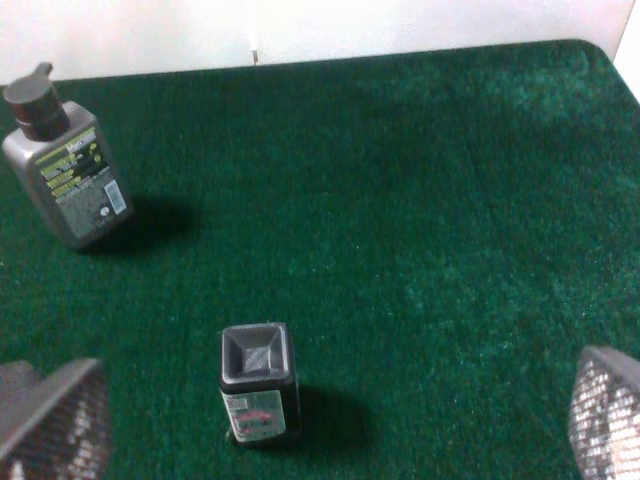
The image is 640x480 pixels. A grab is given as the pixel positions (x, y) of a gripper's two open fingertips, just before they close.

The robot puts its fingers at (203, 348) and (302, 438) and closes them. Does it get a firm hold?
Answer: Yes

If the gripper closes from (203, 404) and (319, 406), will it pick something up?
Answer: Yes

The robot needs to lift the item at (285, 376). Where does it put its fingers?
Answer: [[208, 383], [314, 377]]

